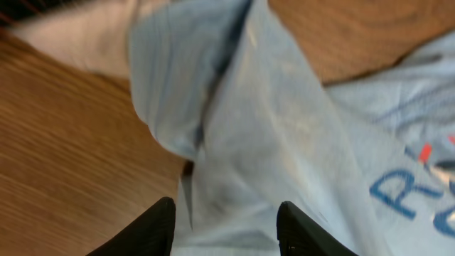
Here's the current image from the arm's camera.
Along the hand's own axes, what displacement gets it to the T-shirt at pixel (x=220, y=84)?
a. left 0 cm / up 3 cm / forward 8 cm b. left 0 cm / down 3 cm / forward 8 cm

a

